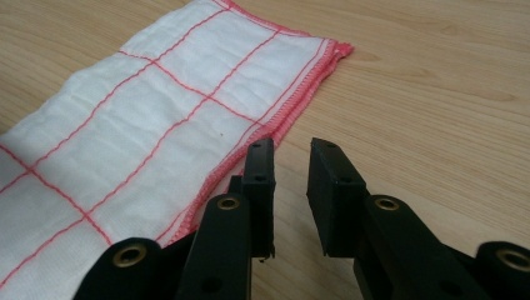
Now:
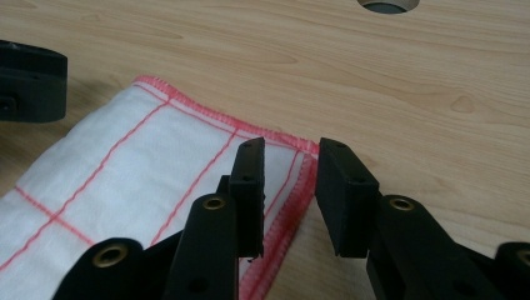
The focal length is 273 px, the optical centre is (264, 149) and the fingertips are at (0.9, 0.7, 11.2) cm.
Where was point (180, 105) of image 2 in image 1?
[237, 12]
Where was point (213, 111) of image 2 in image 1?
[261, 19]
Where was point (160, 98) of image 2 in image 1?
[222, 6]
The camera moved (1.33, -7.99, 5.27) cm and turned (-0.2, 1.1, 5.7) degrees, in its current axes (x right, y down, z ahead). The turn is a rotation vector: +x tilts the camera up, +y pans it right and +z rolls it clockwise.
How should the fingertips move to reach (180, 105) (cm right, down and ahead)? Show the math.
Match in image 1: (237, 12)
Lens distortion: small
With the camera's turn undone = (237, 12) rotated by (0.2, -1.1, -5.7) degrees = (218, 14)
Parallax in y = 14 − 105 = -91 px
Pixels from centre = 14 − 149 = -135 px
Depth = (focal length × move down − pixels from centre × move ahead) / parallax = (273 × (-7.99) − (-135) × 5.27) / (-91) = (-2181.27 − (-711.45)) / (-91) = -1469.82 / (-91) = 16.2 cm
Right of the camera = (x − centre x) × depth / focal length = (180 − 264) × 16.2 / 273 = -5.0 cm
Down from the camera = (y − centre y) × depth / focal length = (105 − 149) × 16.2 / 273 = -2.6 cm
From the fingertips = (right, down, depth) − fingertips = (-5.0, -2.6, 16.2) − (0.9, 0.7, 11.2) = (-5.9, -3.3, 5.0) cm
Would closing now pinch that exact spot? no
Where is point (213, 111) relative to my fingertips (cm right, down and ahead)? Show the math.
Match in image 1: (261, 19)
Lens distortion: small
With the camera's turn undone = (261, 19) rotated by (0.2, -1.1, -5.7) degrees = (243, 19)
Parallax in y = 19 − 111 = -92 px
Pixels from centre = 19 − 149 = -130 px
Depth = (focal length × move down − pixels from centre × move ahead) / parallax = (273 × (-7.99) − (-130) × 5.27) / (-92) = (-2181.27 − (-685.1)) / (-92) = -1496.17 / (-92) = 16.3 cm
Right of the camera = (x − centre x) × depth / focal length = (213 − 264) × 16.3 / 273 = -3.0 cm
Down from the camera = (y − centre y) × depth / focal length = (111 − 149) × 16.3 / 273 = -2.3 cm
From the fingertips = (right, down, depth) − fingertips = (-3.0, -2.3, 16.3) − (0.9, 0.7, 11.2) = (-3.9, -3.0, 5.1) cm
Would closing now pinch that exact spot? no
